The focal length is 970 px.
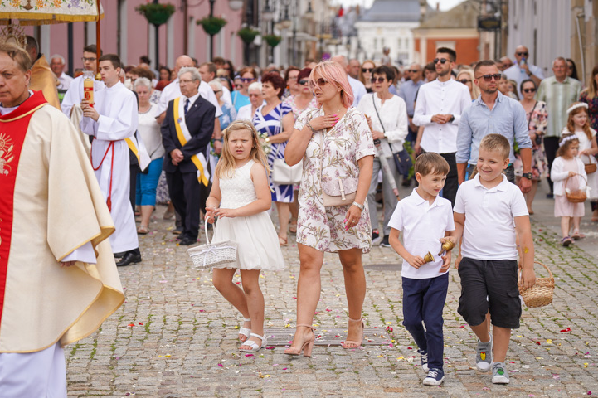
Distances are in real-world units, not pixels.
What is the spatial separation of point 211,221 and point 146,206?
529cm

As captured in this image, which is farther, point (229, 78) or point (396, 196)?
point (229, 78)

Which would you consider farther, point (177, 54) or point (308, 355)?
point (177, 54)

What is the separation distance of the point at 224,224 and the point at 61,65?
9.19 m

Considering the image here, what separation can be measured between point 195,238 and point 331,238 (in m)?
4.94

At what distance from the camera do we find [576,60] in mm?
19805

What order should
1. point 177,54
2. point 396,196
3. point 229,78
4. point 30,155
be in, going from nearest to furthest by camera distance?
point 30,155
point 396,196
point 229,78
point 177,54

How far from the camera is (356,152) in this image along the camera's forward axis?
638 cm

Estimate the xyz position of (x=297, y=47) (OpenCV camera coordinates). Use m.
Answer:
(-0.11, -9.68, 62.23)

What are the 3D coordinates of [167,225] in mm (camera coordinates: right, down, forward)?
(-1727, 353, 12774)

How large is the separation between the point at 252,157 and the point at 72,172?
1966 millimetres

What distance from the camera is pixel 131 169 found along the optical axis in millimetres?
11151

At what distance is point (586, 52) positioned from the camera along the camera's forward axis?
61.6 feet

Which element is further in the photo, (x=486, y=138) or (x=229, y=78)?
(x=229, y=78)

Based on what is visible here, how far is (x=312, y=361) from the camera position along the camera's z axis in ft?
20.7

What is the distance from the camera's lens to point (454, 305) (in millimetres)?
8013

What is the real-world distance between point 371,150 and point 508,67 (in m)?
13.8

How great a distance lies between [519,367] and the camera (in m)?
6.13

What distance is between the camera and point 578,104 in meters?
12.3

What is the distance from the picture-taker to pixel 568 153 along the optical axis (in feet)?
37.9

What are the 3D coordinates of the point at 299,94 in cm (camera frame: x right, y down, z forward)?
(0, -122, 1133)

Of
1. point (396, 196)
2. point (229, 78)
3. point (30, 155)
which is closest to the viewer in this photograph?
point (30, 155)

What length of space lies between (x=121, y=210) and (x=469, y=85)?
19.2 feet
